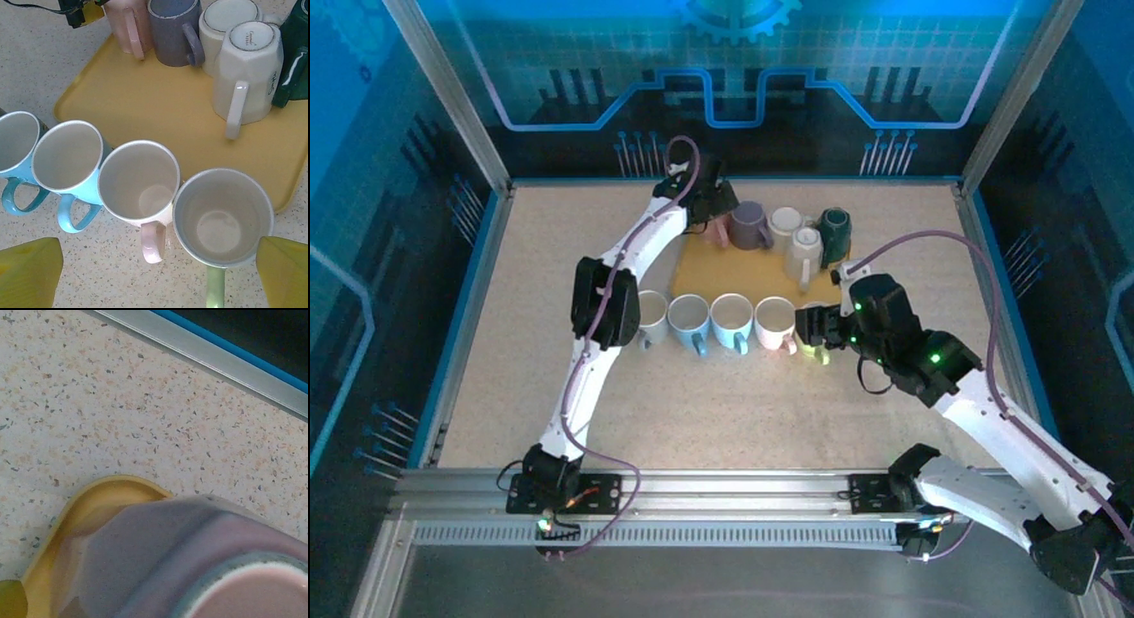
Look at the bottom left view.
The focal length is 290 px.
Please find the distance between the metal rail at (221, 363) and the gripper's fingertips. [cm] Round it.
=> About 18 centimeters
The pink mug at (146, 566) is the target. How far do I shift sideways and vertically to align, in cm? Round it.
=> Left 0 centimeters / up 3 centimeters
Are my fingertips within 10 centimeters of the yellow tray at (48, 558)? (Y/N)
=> Y
